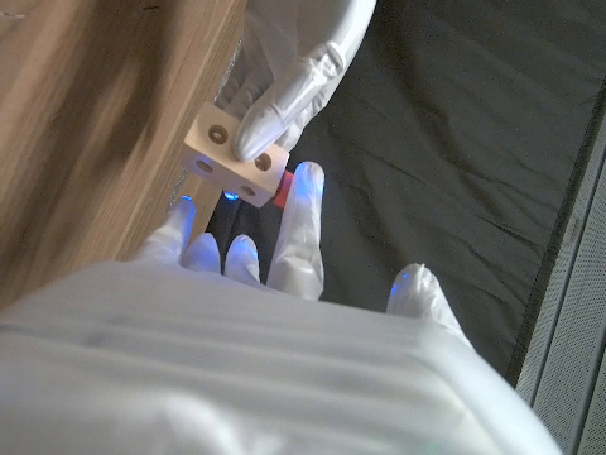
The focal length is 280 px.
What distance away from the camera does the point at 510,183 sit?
784 millimetres

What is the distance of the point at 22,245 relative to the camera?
0.17m

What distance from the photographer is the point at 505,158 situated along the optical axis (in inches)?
31.14

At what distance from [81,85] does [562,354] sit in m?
1.75

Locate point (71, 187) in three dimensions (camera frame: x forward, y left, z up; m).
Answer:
(0.195, 0.177, 0.028)

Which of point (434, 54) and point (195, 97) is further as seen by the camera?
point (434, 54)

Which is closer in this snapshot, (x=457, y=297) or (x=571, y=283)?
(x=457, y=297)

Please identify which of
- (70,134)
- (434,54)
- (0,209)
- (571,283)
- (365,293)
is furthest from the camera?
(571,283)

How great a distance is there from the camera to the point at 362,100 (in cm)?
73.7

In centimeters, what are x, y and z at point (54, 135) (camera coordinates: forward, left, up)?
(16.8, 16.3, 5.6)

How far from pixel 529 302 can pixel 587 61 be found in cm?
62.4

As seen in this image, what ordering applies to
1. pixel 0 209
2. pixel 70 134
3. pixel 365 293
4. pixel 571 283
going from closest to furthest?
pixel 0 209 → pixel 70 134 → pixel 365 293 → pixel 571 283

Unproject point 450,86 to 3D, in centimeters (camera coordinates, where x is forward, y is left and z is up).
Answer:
(78.6, -36.6, 33.0)

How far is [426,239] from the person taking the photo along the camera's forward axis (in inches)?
28.46

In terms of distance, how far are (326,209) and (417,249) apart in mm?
236

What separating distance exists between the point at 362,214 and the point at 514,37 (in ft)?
2.01

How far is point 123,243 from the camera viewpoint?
297 mm

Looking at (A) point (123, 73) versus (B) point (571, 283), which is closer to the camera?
(A) point (123, 73)

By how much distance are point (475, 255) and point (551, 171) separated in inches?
11.62

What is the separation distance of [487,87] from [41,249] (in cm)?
97.0

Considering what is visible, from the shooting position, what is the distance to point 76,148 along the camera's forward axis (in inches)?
7.41

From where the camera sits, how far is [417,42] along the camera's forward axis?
30.91 inches

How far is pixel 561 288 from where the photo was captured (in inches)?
56.07
